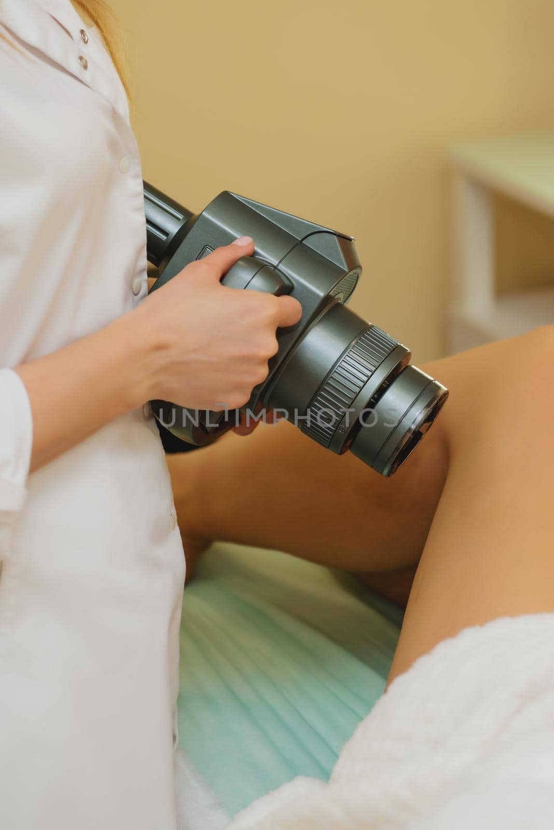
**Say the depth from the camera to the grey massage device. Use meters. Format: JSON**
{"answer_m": 0.985}

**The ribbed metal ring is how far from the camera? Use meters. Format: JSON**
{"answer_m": 0.975}

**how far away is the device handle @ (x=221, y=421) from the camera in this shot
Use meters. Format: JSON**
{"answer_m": 1.030}

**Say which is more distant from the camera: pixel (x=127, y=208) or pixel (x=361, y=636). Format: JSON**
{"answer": "pixel (x=361, y=636)"}

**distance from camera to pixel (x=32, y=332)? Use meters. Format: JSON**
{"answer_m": 0.934}

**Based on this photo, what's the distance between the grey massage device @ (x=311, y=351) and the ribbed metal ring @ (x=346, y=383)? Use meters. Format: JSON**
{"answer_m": 0.036}

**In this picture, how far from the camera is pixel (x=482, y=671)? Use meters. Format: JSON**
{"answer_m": 0.857}

